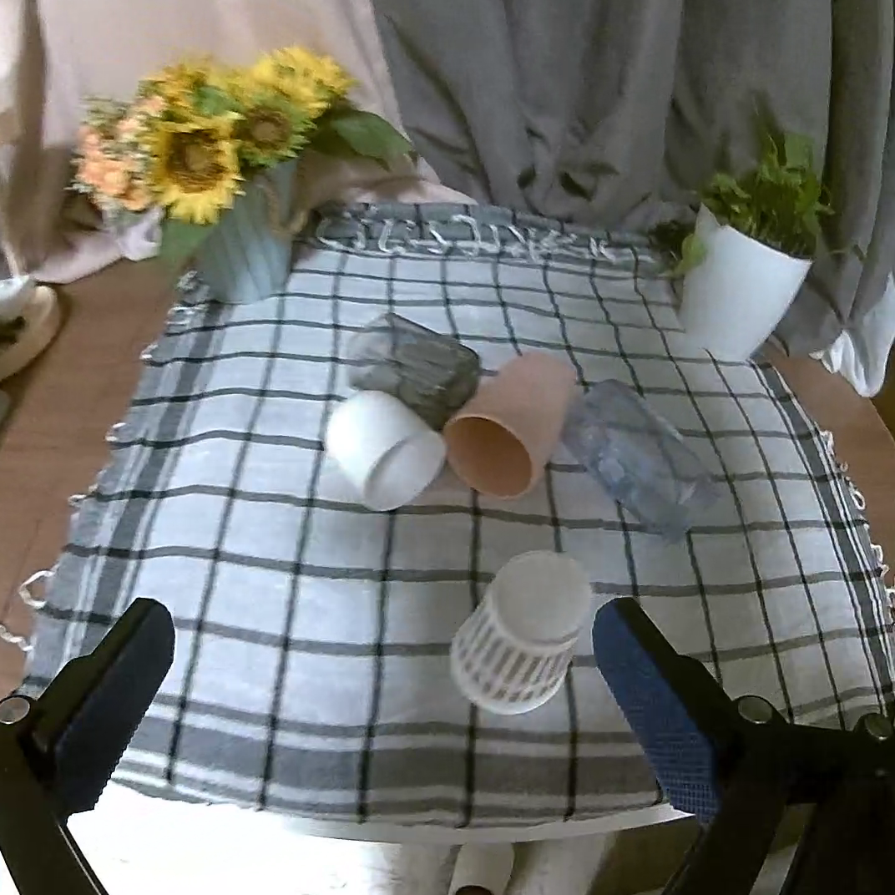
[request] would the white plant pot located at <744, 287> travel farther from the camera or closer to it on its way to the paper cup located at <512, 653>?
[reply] closer
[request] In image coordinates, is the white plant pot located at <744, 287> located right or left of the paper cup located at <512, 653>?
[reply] right
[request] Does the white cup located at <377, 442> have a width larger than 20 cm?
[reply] no
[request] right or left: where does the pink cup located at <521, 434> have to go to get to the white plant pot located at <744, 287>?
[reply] right
